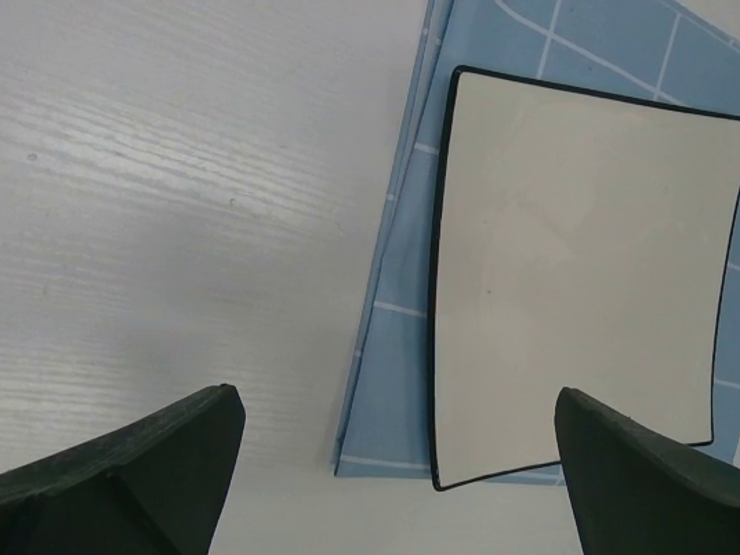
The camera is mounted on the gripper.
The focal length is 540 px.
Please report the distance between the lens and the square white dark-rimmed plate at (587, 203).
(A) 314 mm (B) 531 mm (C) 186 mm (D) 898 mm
(A) 314 mm

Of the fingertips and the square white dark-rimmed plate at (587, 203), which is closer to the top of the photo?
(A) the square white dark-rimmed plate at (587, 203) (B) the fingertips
(A) the square white dark-rimmed plate at (587, 203)

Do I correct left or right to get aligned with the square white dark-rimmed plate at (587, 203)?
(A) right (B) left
(A) right

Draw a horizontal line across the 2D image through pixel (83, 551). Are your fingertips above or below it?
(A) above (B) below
(A) above

